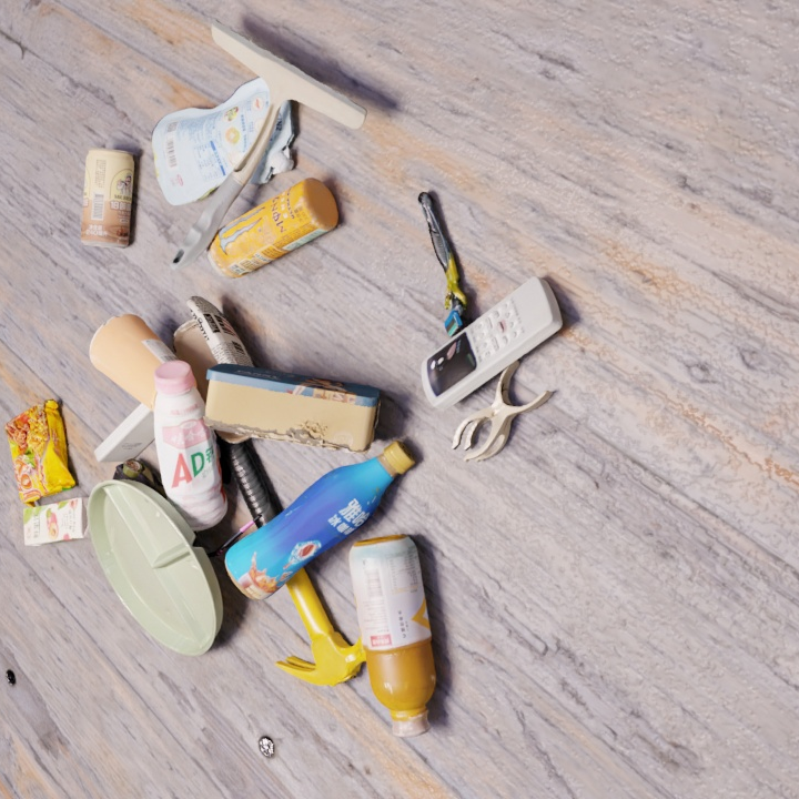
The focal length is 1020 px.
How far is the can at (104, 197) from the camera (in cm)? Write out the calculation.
Edges: (111, 149), (104, 246)
Actual size ≈ 11.9 cm
Size in the image = √((111 − 104)² + (246 − 149)²) = 97 px
Distance from the camera = focal length × actual size ÷ size in the image = 1020 × 11.9 ÷ 97 = 125.1 cm
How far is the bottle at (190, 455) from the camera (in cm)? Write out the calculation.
Edges: (169, 361), (202, 531)
Actual size ≈ 18.8 cm
Size in the image = √((202 − 169)² + (531 − 361)²) = 173 px
Distance from the camera = focal length × actual size ÷ size in the image = 1020 × 18.8 ÷ 173 = 110.8 cm
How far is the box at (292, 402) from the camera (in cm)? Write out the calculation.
Edges: (207, 396), (375, 421)
Actual size ≈ 16.9 cm
Size in the image = √((375 − 207)² + (421 − 396)²) = 170 px
Distance from the camera = focal length × actual size ÷ size in the image = 1020 × 16.9 ÷ 170 = 101.4 cm
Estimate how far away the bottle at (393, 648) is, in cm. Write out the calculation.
Edges: (380, 537), (412, 736)
Actual size ≈ 19.6 cm
Size in the image = √((412 − 380)² + (736 − 537)²) = 202 px
Distance from the camera = focal length × actual size ÷ size in the image = 1020 × 19.6 ÷ 202 = 99.0 cm
